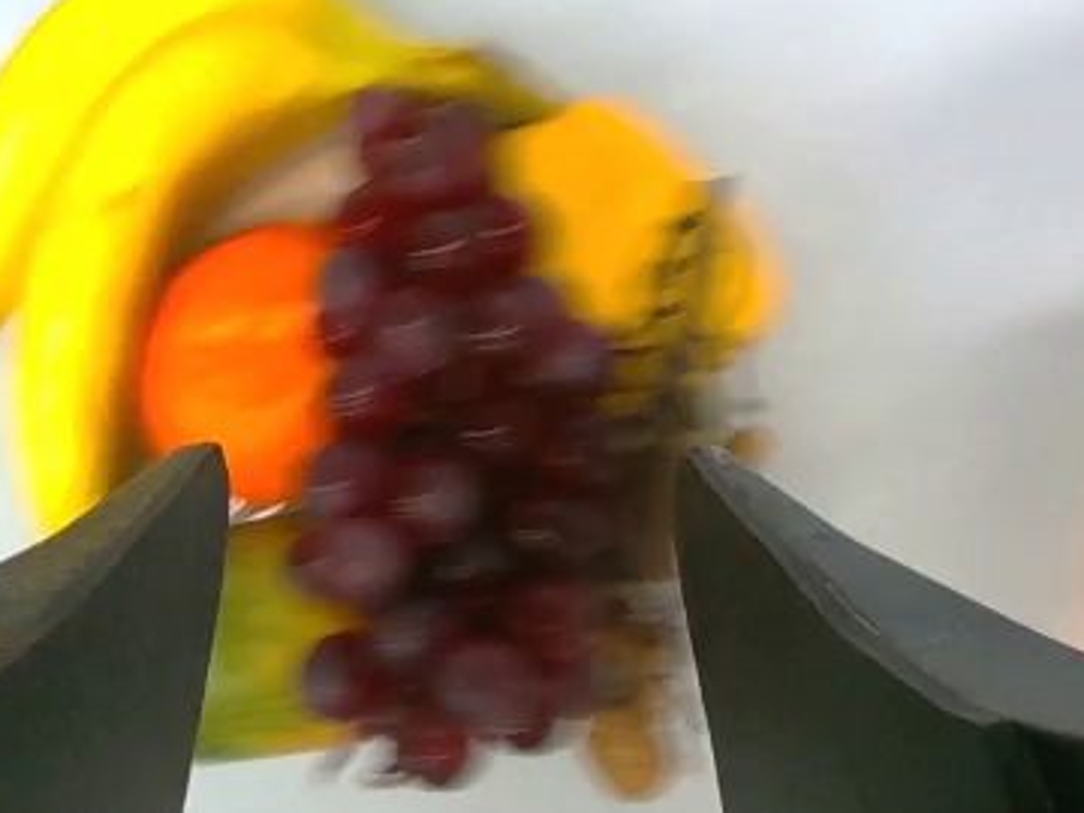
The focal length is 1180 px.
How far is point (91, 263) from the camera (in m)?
0.30
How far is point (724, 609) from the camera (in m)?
0.13
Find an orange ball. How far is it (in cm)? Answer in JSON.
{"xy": [236, 362], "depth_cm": 31.4}
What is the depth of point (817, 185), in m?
0.39
